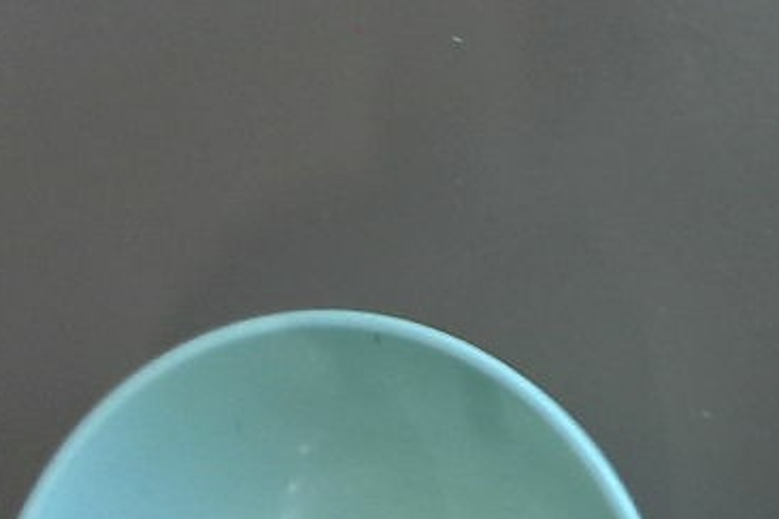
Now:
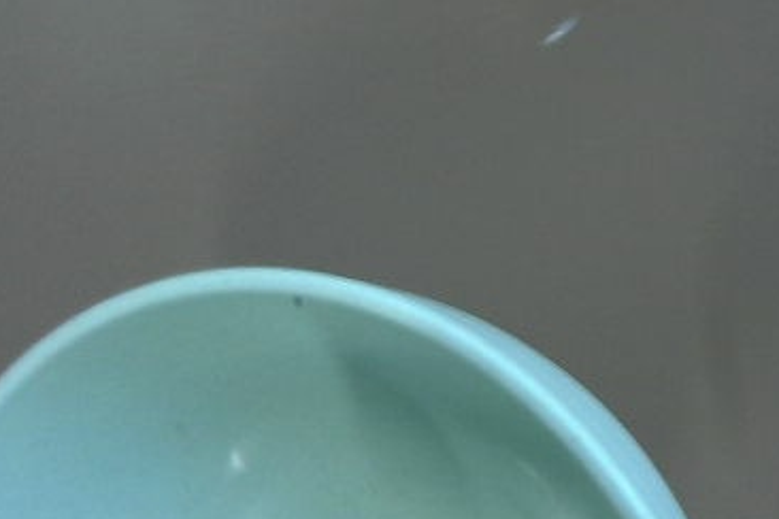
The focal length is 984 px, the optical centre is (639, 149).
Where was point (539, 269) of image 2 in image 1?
out of view
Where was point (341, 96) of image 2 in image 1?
out of view
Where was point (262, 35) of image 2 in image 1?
out of view
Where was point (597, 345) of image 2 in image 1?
out of view
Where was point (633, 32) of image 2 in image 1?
out of view
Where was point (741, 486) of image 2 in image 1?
out of view
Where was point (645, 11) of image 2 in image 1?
out of view
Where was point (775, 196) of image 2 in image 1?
out of view
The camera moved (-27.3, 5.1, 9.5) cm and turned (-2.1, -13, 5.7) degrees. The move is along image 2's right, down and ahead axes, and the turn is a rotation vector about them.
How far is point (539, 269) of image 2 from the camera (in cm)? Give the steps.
Match in image 1: out of view, so can't triangulate
Depth ≈ 24.8 cm
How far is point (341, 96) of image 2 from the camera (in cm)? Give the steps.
Match in image 1: out of view, so can't triangulate
Depth ≈ 27.5 cm
